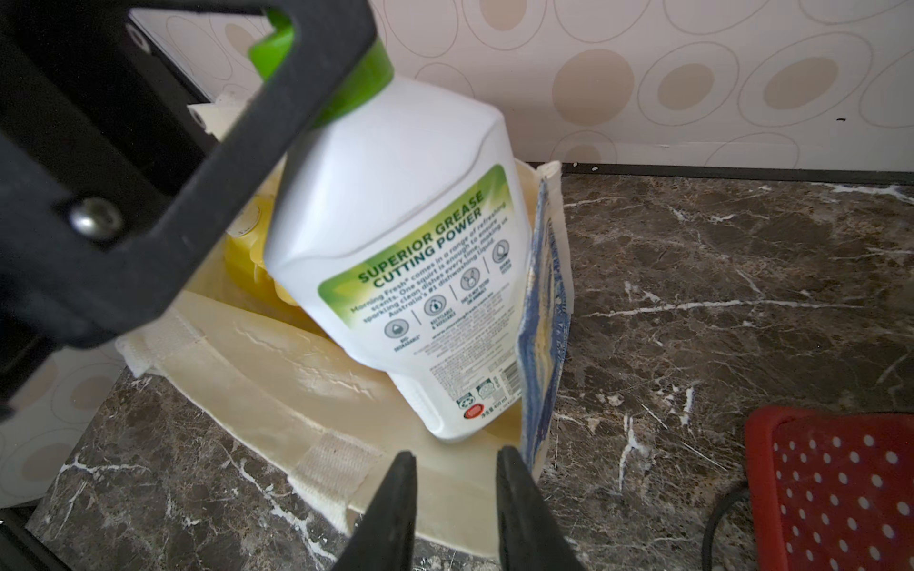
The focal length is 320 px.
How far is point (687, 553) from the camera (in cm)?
29.6
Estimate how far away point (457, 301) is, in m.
0.10
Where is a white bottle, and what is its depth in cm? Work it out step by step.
Location: (398, 242)
Opposite edges: (335, 340), (511, 153)
Size in pixels = sqrt((511 - 335)**2 + (340 - 153)**2) = 257 px
Actual size ~ 7.2 cm
Distance from the camera = focal length * actual size / size in pixels = 320 * 7.2 / 257 = 9.0 cm
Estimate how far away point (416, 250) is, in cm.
8.5
